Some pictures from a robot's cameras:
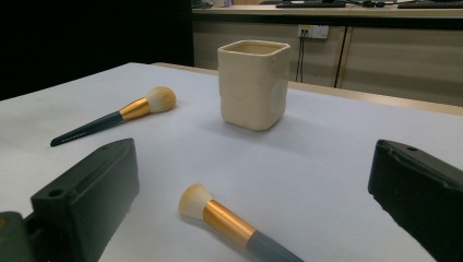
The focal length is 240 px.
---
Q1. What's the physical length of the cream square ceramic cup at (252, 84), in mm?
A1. 136 mm

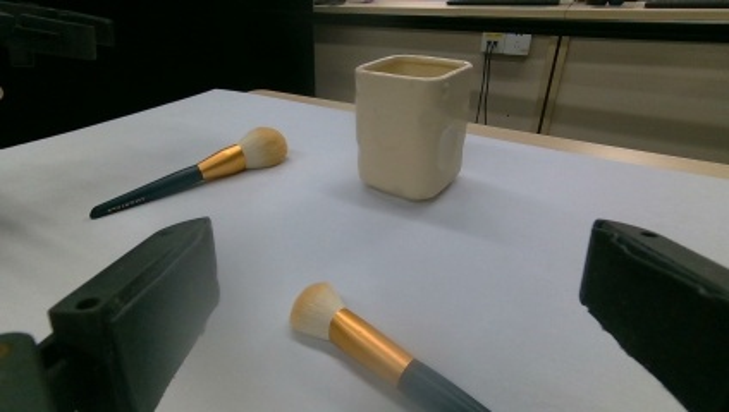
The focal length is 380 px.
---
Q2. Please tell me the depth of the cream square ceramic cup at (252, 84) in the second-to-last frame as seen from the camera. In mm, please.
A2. 297 mm

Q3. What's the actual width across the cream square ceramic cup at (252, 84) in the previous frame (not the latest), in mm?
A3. 97 mm

